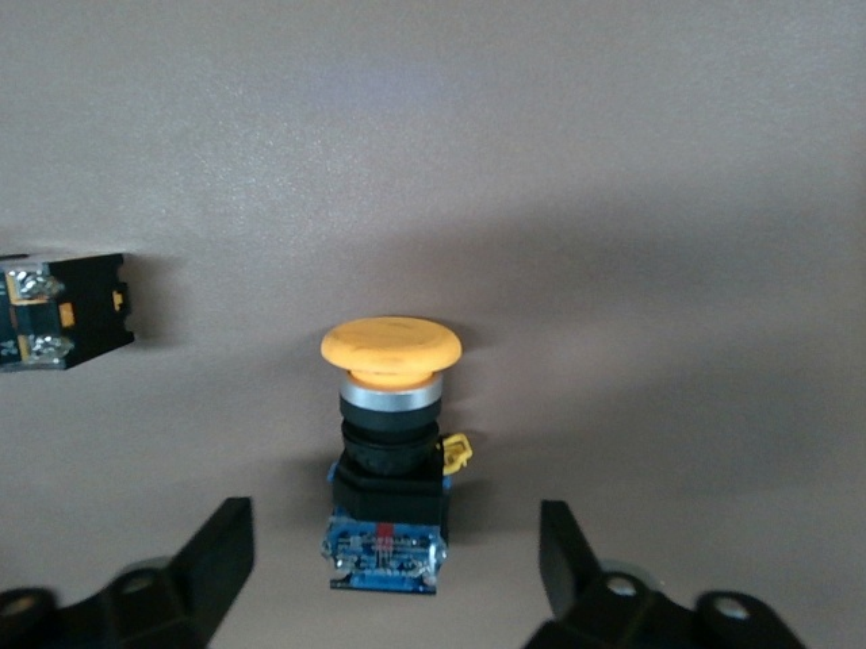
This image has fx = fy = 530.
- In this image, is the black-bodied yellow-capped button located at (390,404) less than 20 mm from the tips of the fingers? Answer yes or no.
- No
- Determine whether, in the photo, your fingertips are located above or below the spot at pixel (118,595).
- Above
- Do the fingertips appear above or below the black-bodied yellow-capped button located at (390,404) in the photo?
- Below
